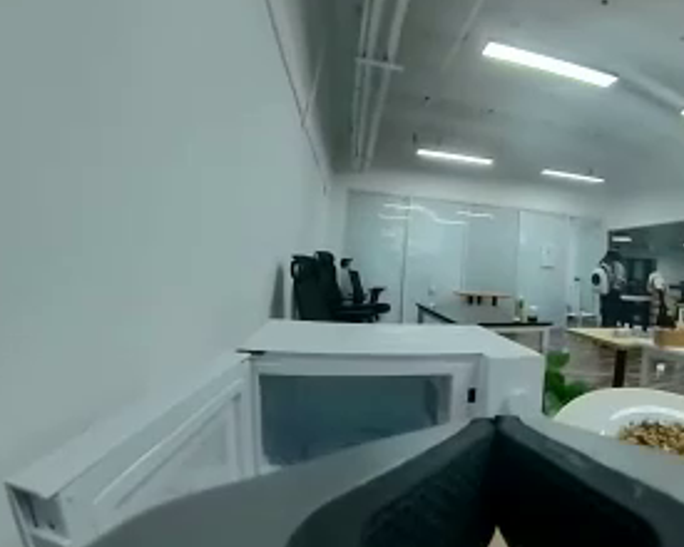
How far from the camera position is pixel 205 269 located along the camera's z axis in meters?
1.26

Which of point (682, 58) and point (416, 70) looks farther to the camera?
point (416, 70)

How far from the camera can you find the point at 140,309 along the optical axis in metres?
0.86

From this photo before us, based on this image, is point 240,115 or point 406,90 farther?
point 406,90

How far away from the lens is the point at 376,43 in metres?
2.52

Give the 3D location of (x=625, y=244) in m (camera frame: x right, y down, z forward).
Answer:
(4.060, -0.374, 4.387)

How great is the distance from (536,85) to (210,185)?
14.335 feet

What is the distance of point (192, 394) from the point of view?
35.9cm

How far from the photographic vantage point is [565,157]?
467.1 cm

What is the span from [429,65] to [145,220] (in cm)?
430.2

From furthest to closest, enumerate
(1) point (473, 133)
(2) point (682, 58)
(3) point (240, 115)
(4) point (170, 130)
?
(1) point (473, 133)
(2) point (682, 58)
(3) point (240, 115)
(4) point (170, 130)

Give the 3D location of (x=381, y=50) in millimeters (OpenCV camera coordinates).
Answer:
(208, -1687, 2618)

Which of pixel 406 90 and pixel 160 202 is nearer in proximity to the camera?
pixel 160 202

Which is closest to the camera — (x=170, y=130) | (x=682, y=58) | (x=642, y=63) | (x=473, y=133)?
(x=170, y=130)

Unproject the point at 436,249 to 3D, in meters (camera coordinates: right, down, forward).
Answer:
(1.296, -0.327, 5.162)

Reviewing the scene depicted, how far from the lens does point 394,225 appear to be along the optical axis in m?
5.33

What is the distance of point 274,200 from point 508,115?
14.288 feet

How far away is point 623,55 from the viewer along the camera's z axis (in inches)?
107.99

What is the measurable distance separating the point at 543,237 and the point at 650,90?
2497 millimetres

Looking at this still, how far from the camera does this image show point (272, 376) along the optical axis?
55.6 cm

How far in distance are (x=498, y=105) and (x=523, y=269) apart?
2445 millimetres

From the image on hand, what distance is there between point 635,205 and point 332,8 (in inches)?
191.36

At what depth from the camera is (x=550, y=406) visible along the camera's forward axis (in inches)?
23.83
